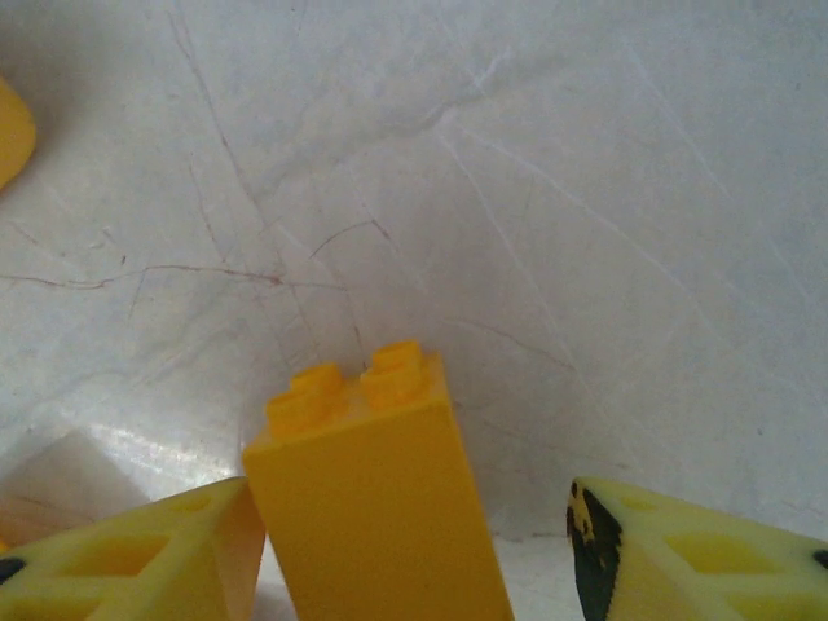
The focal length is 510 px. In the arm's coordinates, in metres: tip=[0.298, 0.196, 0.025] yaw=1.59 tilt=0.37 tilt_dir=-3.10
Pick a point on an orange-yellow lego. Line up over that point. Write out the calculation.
Orange-yellow lego: pixel (357, 466)
Where the gripper would land: (416, 504)
Gap right in the picture: about -0.008 m
Gap up in the picture: about 0.015 m
Picture right, in the arm's axes = (cos(yaw), sin(yaw)) = (cos(1.59), sin(1.59)) = (-0.019, 1.000)
Picture up, in the arm's axes = (-sin(yaw), cos(yaw)) = (-1.000, -0.019)
Move = gap right * picture right + gap up * picture up = -0.008 * (-0.019, 1.000) + 0.015 * (-1.000, -0.019) = (-0.015, -0.008) m
Target = tip + move = (0.298, 0.196) + (-0.015, -0.008) = (0.283, 0.188) m
Length of the move = sqrt((-0.015)^2 + (-0.008)^2) = 0.017 m
Already lined up (within 0.02 m)? 0.017 < 0.02, so yes
